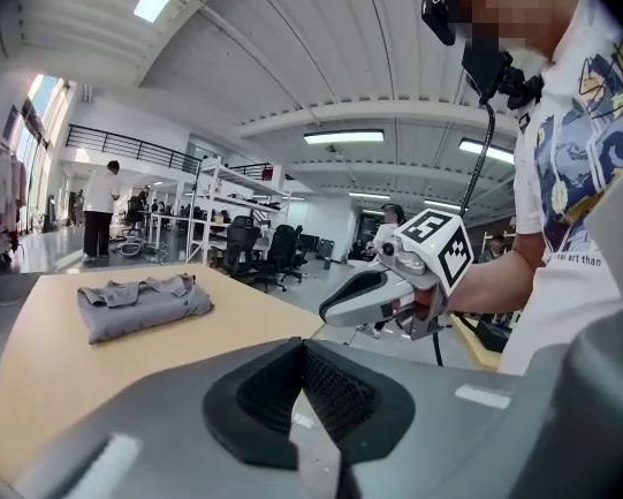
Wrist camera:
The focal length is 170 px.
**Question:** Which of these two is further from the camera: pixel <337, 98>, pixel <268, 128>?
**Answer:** Pixel <268, 128>

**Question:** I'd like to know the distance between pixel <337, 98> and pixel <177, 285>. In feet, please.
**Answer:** Around 8.7 ft

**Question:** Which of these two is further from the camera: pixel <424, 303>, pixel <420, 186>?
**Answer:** Pixel <420, 186>

